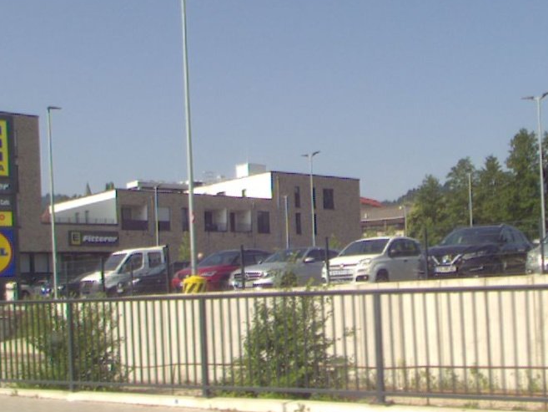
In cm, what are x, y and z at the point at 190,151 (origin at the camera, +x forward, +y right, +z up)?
(2231, -220, 135)

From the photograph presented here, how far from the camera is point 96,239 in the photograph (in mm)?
80669

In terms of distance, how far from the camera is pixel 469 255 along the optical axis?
1818cm

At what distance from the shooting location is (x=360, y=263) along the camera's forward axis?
18489 mm

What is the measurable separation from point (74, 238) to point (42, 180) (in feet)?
19.8

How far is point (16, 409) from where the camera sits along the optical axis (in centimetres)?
1028

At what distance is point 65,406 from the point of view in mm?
10240

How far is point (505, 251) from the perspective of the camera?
54.0 ft

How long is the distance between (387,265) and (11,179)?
2120 centimetres

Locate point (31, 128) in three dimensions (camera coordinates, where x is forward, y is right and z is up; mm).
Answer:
(77725, -22346, 6707)

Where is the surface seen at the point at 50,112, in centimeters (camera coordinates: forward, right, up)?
(3517, -930, 368)

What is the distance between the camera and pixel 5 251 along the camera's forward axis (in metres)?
35.6

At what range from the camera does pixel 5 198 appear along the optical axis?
3590 centimetres

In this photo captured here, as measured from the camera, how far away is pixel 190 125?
2240 centimetres
